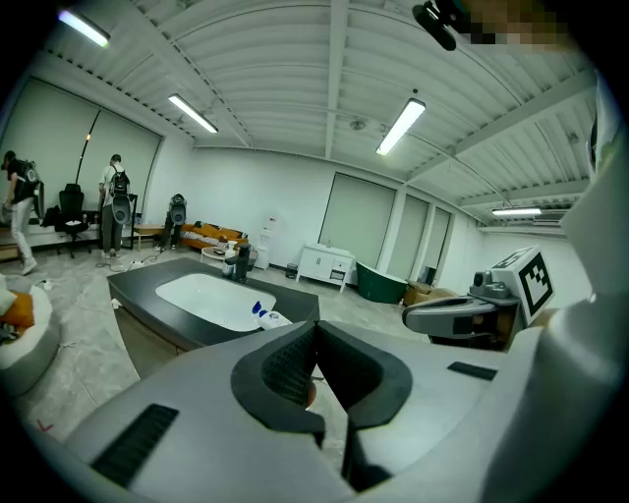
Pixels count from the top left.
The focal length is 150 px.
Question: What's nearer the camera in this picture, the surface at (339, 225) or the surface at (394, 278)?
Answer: surface at (394, 278)

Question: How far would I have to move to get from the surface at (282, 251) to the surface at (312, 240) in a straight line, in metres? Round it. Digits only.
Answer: 0.8

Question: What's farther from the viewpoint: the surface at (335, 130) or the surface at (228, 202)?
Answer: surface at (228, 202)

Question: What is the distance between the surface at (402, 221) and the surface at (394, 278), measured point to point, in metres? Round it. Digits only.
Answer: 1.6

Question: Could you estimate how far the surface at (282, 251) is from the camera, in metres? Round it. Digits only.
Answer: 3.5

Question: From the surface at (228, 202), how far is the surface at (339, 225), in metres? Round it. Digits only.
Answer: 2.9

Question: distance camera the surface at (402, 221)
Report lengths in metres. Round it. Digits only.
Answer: 3.6

